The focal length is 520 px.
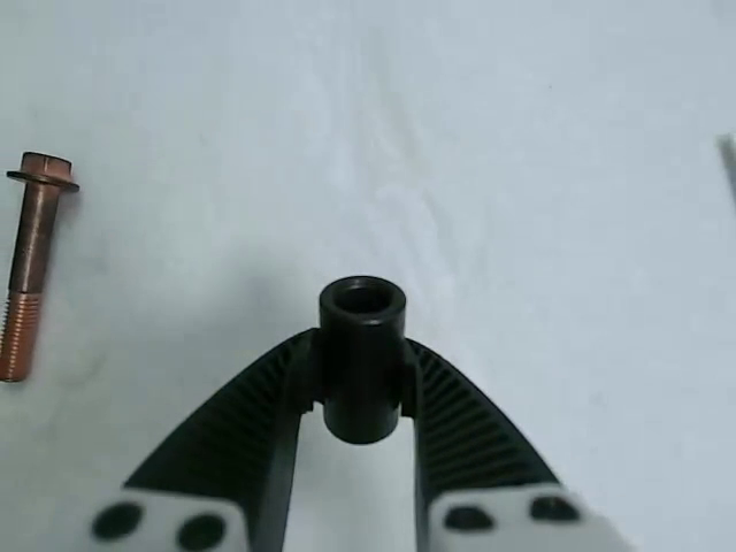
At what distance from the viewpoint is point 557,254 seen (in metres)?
0.170

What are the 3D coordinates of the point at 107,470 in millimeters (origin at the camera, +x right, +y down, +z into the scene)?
(-88, 63, 168)

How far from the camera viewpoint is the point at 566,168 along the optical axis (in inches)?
6.82

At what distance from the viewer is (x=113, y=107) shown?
0.181 meters

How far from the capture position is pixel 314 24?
0.597ft

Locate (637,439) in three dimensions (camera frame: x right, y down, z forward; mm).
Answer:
(81, 51, 163)

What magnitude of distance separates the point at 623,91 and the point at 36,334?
213 millimetres

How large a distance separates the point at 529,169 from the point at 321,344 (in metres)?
0.097

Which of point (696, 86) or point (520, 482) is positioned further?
point (696, 86)

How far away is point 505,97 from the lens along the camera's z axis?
177mm

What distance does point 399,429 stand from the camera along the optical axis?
167 mm

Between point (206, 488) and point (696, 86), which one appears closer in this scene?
point (206, 488)

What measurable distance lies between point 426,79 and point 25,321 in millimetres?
153

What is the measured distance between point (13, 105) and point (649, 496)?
250 mm

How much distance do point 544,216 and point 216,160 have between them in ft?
0.368

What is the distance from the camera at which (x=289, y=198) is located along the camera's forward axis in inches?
6.90

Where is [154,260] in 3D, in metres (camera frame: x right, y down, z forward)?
(-0.076, -0.005, 0.175)

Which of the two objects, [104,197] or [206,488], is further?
[104,197]

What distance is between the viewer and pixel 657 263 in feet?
0.554

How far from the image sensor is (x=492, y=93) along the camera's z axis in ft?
0.581

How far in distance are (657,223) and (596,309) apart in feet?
0.115
